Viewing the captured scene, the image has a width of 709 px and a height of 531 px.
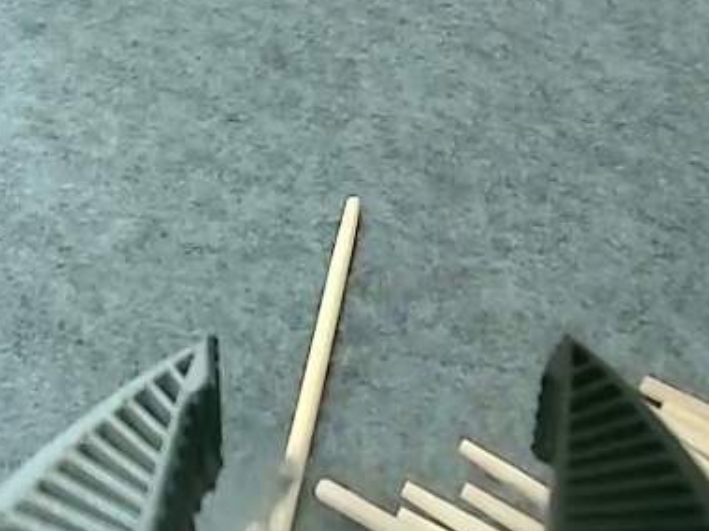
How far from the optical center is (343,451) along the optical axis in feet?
0.741

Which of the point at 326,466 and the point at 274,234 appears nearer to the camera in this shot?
the point at 326,466

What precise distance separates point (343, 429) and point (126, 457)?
0.129 m

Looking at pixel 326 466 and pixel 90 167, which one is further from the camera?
pixel 90 167

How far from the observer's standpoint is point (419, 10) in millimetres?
352

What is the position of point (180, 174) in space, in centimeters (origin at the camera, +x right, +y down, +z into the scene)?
(-5.8, -3.0, 27.5)

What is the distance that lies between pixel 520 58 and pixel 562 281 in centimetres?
11.0

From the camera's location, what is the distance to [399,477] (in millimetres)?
224

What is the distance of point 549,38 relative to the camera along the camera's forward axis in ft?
1.160

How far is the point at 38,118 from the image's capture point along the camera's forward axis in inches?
11.03

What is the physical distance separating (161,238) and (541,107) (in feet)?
0.511

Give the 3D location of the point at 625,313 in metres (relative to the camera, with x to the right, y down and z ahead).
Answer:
(0.084, 0.015, 0.271)

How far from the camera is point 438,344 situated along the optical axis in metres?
0.252

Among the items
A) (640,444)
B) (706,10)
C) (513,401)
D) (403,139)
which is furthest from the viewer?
(706,10)

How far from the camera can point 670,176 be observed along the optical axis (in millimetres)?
314

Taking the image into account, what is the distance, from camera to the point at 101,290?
0.796 ft

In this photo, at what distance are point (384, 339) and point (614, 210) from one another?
10.2 cm

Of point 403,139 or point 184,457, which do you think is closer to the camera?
point 184,457

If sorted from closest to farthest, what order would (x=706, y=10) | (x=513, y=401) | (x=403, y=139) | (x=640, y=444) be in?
(x=640, y=444) < (x=513, y=401) < (x=403, y=139) < (x=706, y=10)

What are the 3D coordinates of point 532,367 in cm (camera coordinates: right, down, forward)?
(5.1, 2.9, 25.2)

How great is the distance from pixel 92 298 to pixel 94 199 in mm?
38

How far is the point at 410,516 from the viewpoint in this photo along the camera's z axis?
0.215 meters

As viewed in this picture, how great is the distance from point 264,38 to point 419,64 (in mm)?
62
